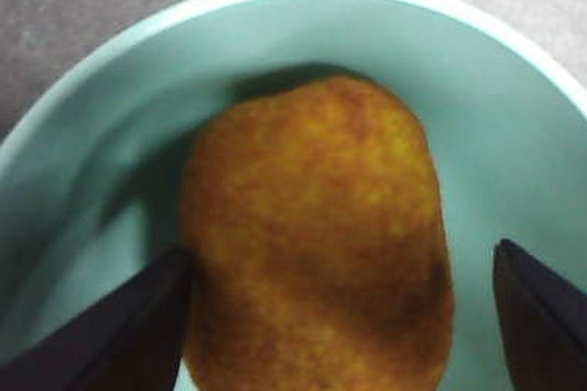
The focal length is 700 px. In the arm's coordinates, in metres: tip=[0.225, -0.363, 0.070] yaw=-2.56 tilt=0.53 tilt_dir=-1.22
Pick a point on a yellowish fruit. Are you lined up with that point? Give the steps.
Yellowish fruit: pixel (314, 255)
Spot straight below the gripper: (351, 263)
Offset right in the picture ≈ -0.007 m
Offset up in the picture ≈ 0.001 m
Picture right, in the arm's axes = (cos(yaw), sin(yaw)) = (cos(-2.56), sin(-2.56)) = (-0.836, -0.549)
Picture up, in the arm's axes = (-sin(yaw), cos(yaw)) = (0.549, -0.836)
Move = offset right × picture right + offset up × picture up = -0.007 × (-0.836, -0.549) + 0.001 × (0.549, -0.836) = (0.006, 0.003) m
Target = tip + move = (0.225, -0.363) + (0.006, 0.003) = (0.231, -0.360) m
Distance to move = √(0.006² + 0.003²) = 0.007 m
Lined up (within 0.02 m)? 0.007 < 0.02, so yes
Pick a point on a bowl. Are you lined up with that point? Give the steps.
Bowl: pixel (580, 172)
Spot straight below the gripper: (351, 263)
Offset right in the picture ≈ 0.043 m
Offset up in the picture ≈ 0.016 m
Picture right, in the arm's axes = (cos(yaw), sin(yaw)) = (cos(-2.56), sin(-2.56)) = (-0.836, -0.549)
Picture up, in the arm's axes = (-sin(yaw), cos(yaw)) = (0.549, -0.836)
Move = offset right × picture right + offset up × picture up = 0.043 × (-0.836, -0.549) + 0.016 × (0.549, -0.836) = (-0.027, -0.037) m
Target = tip + move = (0.225, -0.363) + (-0.027, -0.037) = (0.198, -0.400) m
Distance to move = √((-0.027)² + (-0.037)²) = 0.046 m
Lined up (within 0.02 m)? 0.046 ≥ 0.02, so no
